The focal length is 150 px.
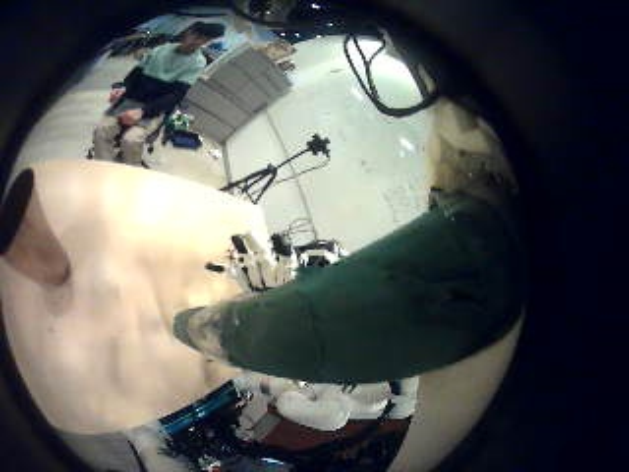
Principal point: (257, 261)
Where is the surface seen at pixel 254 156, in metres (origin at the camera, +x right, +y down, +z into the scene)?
(-0.061, -1.283, 1.547)

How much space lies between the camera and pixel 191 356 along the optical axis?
36.1 centimetres

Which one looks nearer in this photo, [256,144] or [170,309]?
[170,309]

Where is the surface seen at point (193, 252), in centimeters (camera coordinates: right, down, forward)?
(-22.2, -3.0, 46.8)

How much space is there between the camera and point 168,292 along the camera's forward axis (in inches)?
14.55

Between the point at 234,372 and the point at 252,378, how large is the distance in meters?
0.073

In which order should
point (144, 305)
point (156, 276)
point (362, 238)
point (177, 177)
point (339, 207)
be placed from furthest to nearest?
1. point (339, 207)
2. point (362, 238)
3. point (177, 177)
4. point (156, 276)
5. point (144, 305)

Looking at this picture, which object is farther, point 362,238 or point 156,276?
point 362,238

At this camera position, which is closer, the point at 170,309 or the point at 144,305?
the point at 144,305

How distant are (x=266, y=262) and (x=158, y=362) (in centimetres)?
39.2

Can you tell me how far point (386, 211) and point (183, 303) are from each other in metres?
1.282

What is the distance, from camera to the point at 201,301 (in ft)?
1.461

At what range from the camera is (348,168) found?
3.059 feet

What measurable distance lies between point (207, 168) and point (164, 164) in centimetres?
58.8

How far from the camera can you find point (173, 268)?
1.319ft

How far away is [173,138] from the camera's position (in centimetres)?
117.0

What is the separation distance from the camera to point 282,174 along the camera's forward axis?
1333mm

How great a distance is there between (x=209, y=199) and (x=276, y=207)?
914 mm

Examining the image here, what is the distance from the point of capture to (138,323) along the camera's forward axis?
0.930ft

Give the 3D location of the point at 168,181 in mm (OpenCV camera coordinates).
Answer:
(-329, -288, 434)

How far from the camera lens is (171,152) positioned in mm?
1203

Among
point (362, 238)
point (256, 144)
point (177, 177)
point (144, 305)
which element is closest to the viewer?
point (144, 305)

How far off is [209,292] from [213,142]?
2.378 m
